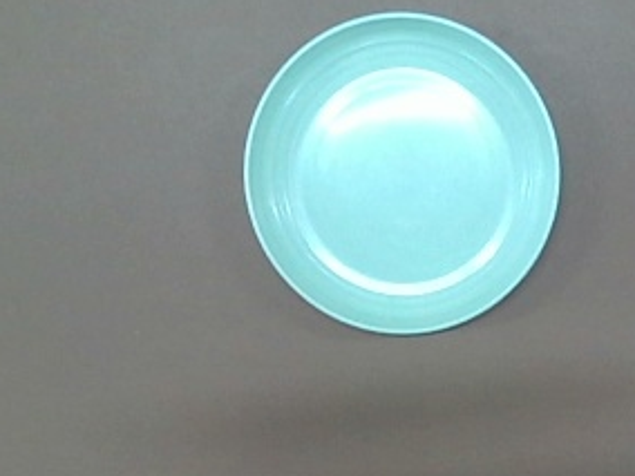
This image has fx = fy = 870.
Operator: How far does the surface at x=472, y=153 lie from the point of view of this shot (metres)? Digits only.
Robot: 0.559
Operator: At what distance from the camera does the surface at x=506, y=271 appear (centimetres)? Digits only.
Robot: 55.0
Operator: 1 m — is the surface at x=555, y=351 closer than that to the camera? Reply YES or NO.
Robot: YES
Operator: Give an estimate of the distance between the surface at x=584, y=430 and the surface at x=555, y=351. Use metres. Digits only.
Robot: 0.059
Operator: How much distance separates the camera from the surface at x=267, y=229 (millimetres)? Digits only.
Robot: 566
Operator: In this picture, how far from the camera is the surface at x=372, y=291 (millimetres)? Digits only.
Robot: 570
